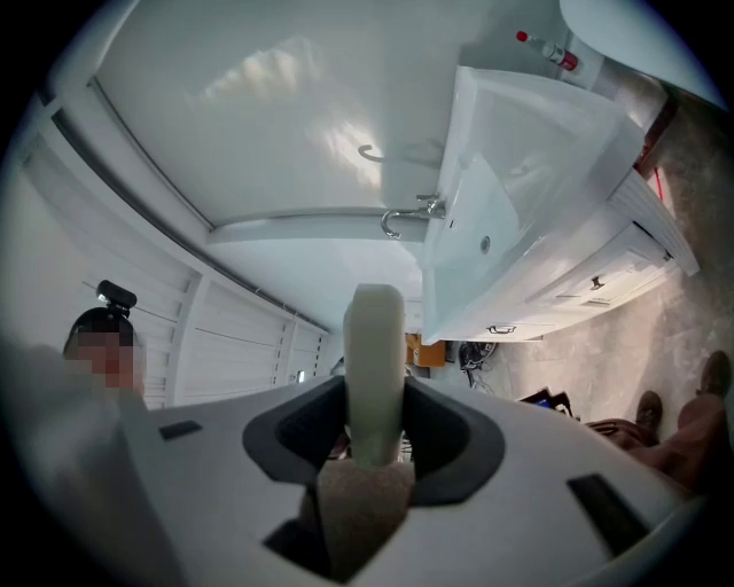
So how far away from us is the soap dish at x=375, y=345 in this picture? Report lengths in centimetres. Digits only.
Answer: 9.4
does point x=229, y=311 sit closer to the lens than point x=362, y=232 does
Reply YES or NO.
Answer: NO
distance from point x=367, y=241 to the soap dish at x=375, y=345? Report lengths in centimetres. Digits only.
Answer: 93.3
Point x=430, y=351 and point x=367, y=241: which one is nearer to the camera?
Answer: point x=367, y=241
Give me the range from the camera to point x=467, y=150. Report lengths in centimetres. Digits only.
Answer: 40.7
Guess how far point x=440, y=355 is from the lens. Report lengths in centimetres. Digits only.
Answer: 230.5
Checking: how far is point x=462, y=197 from my camera right now? Report lengths in centimetres. Digits only.
Answer: 50.7
